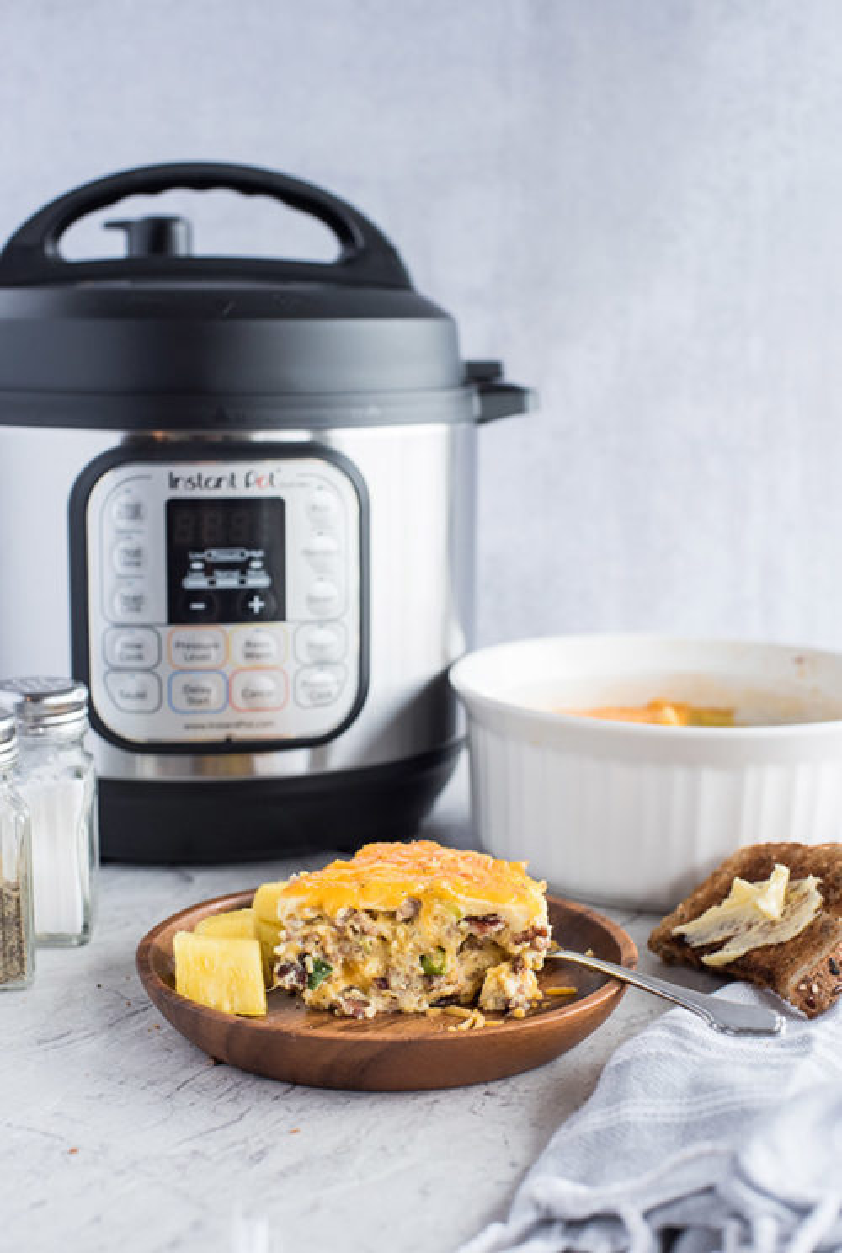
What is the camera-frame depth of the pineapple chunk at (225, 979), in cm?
74.6
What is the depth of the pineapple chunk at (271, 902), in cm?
81.5
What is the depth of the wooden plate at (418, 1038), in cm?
70.9
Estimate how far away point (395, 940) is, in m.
0.75
